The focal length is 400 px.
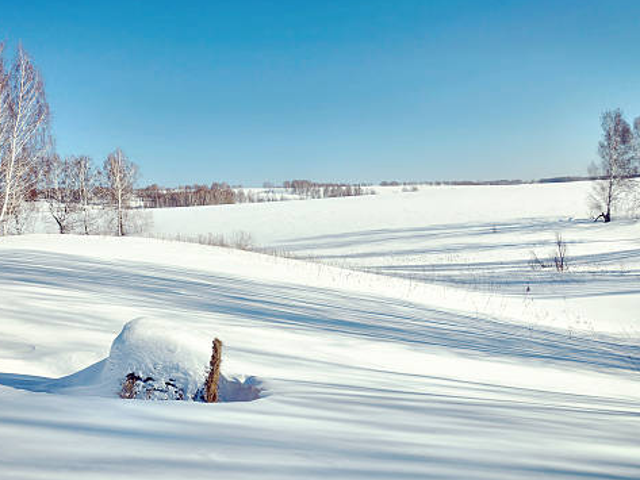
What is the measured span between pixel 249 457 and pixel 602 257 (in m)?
27.4

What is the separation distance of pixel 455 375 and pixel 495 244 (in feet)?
88.5

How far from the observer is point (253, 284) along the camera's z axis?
8.94m

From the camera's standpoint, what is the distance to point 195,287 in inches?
297

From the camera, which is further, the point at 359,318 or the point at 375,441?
the point at 359,318

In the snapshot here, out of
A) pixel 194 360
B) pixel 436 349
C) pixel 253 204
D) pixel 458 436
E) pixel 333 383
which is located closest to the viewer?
pixel 458 436

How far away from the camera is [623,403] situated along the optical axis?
3.93m

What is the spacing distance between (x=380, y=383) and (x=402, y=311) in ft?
18.4

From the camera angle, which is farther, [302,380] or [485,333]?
[485,333]

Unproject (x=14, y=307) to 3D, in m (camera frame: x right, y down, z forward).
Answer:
(-3.55, 0.79, 4.40)

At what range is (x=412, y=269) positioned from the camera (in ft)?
73.4

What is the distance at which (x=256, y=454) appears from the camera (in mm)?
1438

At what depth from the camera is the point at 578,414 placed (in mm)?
2815

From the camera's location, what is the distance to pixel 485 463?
1.65m

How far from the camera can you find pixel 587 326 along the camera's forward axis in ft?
37.2

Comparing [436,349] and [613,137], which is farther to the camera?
[613,137]

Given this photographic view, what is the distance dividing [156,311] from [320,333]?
88.8 inches

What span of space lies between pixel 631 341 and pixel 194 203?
75.2 m

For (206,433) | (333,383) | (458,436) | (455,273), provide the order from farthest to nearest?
(455,273)
(333,383)
(458,436)
(206,433)

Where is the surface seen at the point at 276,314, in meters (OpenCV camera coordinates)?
(-0.71, 1.20, 6.46)

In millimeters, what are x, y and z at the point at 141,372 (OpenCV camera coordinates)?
(-1092, 809, 2390)

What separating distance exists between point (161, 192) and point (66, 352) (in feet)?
251

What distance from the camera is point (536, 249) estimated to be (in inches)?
1063
